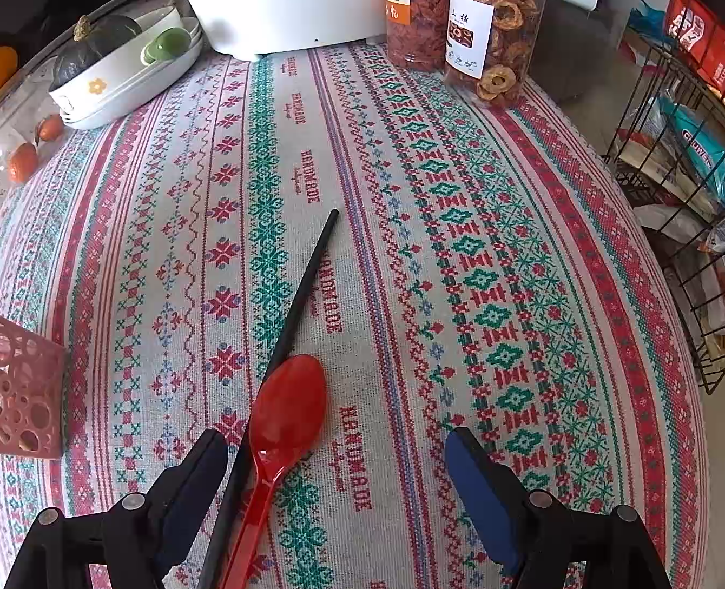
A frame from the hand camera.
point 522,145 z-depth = 180 millimeters
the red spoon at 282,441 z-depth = 107 millimeters
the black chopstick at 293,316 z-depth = 135 millimeters
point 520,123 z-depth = 191 millimeters
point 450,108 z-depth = 194 millimeters
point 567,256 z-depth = 144 millimeters
